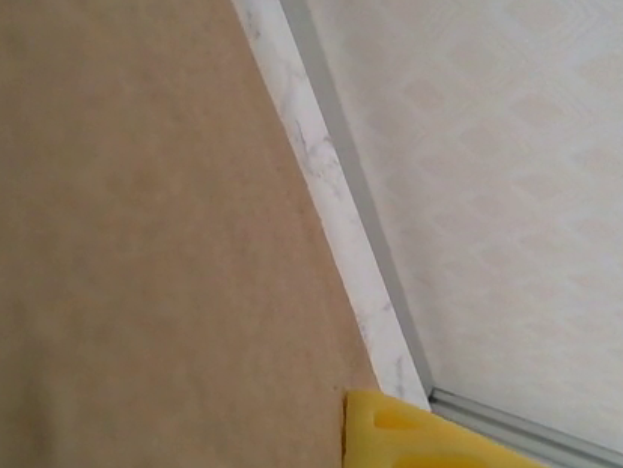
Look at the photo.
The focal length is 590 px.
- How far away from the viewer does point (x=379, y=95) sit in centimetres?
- Looks like 38.9cm.
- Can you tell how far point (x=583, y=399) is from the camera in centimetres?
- It's about 58.3cm away.
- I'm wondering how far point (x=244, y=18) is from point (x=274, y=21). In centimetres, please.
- ~2.5cm
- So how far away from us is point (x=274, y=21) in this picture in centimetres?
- Looks like 31.0cm.
